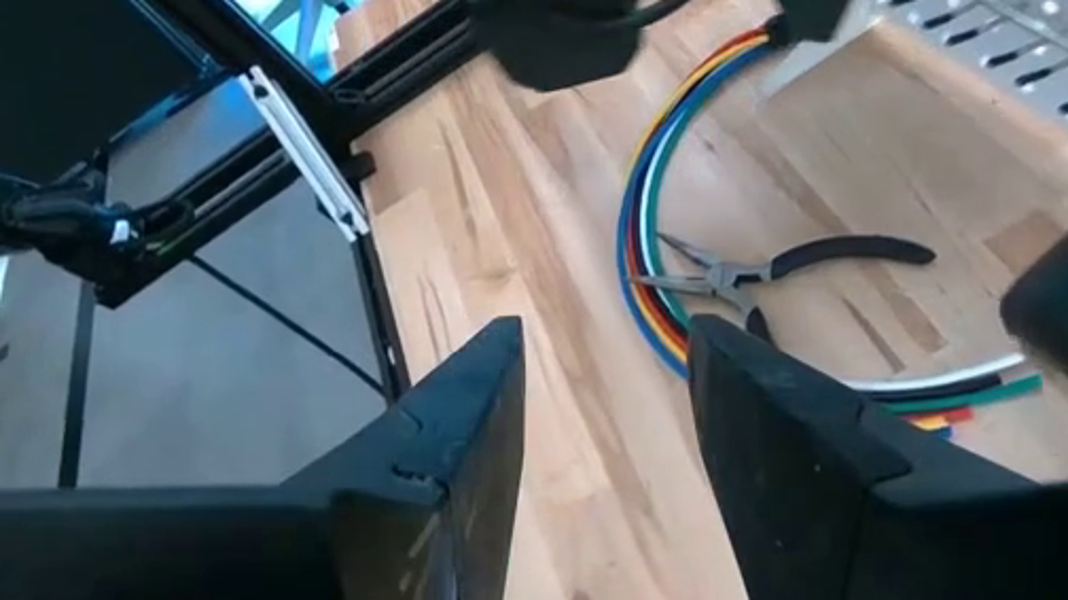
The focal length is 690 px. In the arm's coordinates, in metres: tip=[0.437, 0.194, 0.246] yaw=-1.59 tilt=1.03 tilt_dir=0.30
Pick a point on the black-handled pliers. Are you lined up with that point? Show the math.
Black-handled pliers: pixel (840, 249)
Spot straight below the gripper: (837, 558)
Error right in the picture ≈ 0.033 m
Error up in the picture ≈ 0.147 m
Picture right, in the arm's axes = (cos(yaw), sin(yaw)) = (cos(-1.59), sin(-1.59)) = (-0.019, -1.000)
Picture up, in the arm's axes = (-sin(yaw), cos(yaw)) = (1.000, -0.019)
Move = error right · picture right + error up · picture up = 0.033 · (-0.019, -1.000) + 0.147 · (1.000, -0.019) = (0.146, -0.036) m
Target = tip + move = (0.437, 0.194) + (0.146, -0.036) = (0.583, 0.158) m
Distance to move = √(0.146² + (-0.036)²) = 0.150 m
Lined up (within 0.02 m)? 0.150 ≥ 0.02, so no
